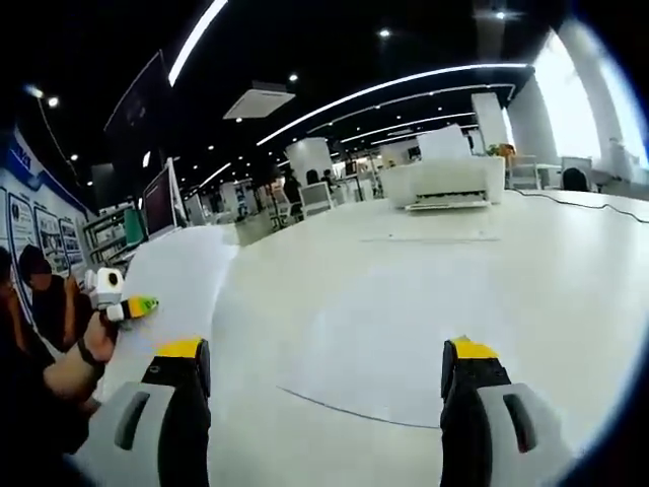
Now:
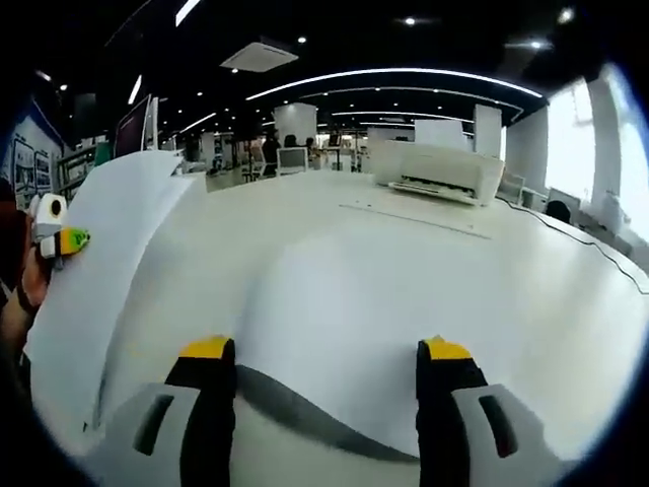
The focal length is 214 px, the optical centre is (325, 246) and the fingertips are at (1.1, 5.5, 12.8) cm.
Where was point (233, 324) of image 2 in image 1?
[294, 370]
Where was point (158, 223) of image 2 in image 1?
[218, 286]
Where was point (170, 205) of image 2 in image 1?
[224, 270]
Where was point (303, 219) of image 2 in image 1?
[334, 262]
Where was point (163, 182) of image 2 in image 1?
[214, 253]
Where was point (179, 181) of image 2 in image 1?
[227, 248]
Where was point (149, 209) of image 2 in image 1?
[208, 276]
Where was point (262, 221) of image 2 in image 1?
[300, 270]
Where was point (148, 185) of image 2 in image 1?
[202, 257]
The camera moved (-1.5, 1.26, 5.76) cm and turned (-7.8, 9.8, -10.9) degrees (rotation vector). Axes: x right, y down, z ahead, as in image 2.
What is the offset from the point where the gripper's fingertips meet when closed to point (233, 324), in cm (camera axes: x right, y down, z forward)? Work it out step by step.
Same point in image 1: (294, 370)
Lens distortion: too large to triangulate
Depth by eye ~ 13.6 cm
Right of the camera ~ -6.5 cm
Down from the camera ~ 5.6 cm
Offset = (right, down, depth) - fingertips = (-6.5, 5.6, 13.6) - (1.1, 5.5, 12.8) = (-7.6, 0.1, 0.8) cm
Would closing now pinch that exact spot? no
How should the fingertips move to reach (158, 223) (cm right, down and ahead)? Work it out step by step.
Same point in image 1: (218, 286)
Lens distortion: too large to triangulate
Depth by eye ~ 16.0 cm
Right of the camera ~ -16.1 cm
Down from the camera ~ -2.2 cm
Offset = (right, down, depth) - fingertips = (-16.1, -2.2, 16.0) - (1.1, 5.5, 12.8) = (-17.2, -7.7, 3.2) cm
Would closing now pinch that exact spot? no
